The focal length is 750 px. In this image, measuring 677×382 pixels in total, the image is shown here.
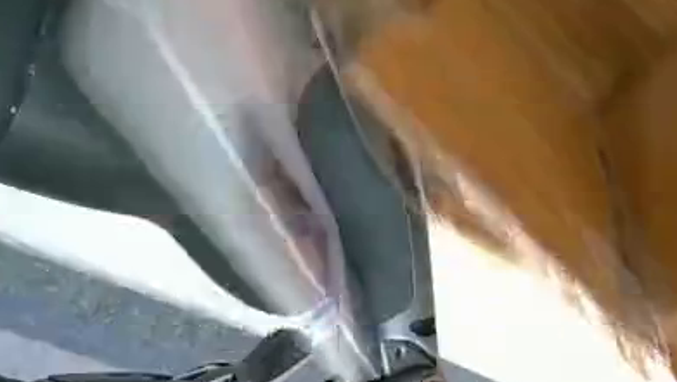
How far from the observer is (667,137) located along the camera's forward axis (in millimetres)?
124

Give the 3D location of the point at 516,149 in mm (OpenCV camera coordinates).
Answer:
(27, -6, 113)

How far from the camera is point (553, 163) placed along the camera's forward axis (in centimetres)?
11.9

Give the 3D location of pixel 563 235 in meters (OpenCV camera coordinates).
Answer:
(0.033, 0.007, 0.107)

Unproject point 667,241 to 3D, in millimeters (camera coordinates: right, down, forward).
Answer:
(51, 8, 112)

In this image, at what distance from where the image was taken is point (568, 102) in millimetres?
137

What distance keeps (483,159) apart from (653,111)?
44 mm

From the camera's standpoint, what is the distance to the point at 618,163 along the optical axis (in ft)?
0.424

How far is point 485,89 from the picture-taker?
11.9 cm

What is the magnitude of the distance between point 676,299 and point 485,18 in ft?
0.196

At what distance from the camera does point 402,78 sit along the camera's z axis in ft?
0.342

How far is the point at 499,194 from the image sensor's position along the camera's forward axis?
0.103 metres

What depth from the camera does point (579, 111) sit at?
138 mm

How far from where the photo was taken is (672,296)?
0.348 ft

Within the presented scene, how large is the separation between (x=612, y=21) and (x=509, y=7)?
1.9cm
